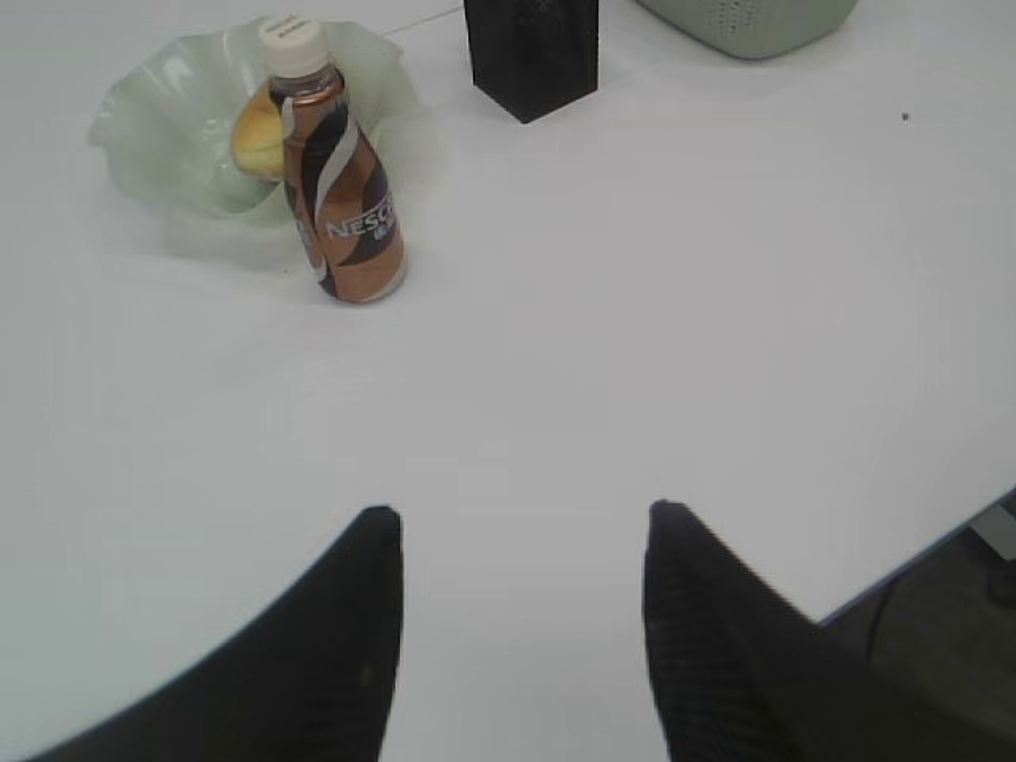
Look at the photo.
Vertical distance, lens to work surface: 35.2 cm
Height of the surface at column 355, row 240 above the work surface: 5.5 cm
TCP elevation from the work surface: 23.8 cm
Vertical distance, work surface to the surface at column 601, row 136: 0.0 cm
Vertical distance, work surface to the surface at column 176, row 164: 1.6 cm
